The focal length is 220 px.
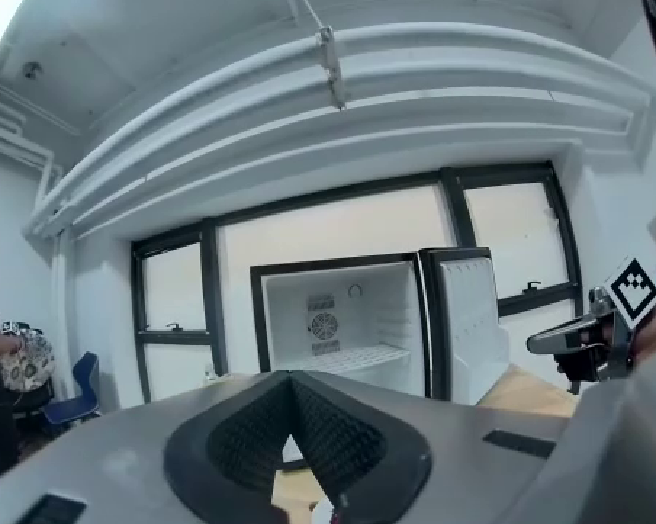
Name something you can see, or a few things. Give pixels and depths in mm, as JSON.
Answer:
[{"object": "fridge", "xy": [347, 314], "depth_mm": 701}]

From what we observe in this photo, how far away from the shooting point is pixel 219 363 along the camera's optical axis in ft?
4.299

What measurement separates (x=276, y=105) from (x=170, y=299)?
5.307ft

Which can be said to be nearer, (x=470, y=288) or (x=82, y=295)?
(x=470, y=288)

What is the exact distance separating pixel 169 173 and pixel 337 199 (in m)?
1.121

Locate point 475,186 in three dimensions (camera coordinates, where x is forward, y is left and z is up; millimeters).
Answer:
(1283, -949, 472)

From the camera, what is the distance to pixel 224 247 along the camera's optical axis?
1.476 meters

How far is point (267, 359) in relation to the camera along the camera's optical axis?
1.324 feet

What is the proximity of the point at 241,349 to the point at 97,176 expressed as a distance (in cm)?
159.4

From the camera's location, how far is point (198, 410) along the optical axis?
0.062 m

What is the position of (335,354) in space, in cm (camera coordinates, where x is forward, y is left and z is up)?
(64.6, -3.0, -28.3)

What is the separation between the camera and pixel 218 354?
131.8cm

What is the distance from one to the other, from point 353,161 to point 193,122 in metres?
0.840

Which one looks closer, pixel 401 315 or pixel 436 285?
pixel 436 285

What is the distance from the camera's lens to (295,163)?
1.145 m

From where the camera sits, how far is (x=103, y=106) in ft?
3.937

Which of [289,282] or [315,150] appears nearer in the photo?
[289,282]

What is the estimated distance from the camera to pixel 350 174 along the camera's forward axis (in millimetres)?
1251
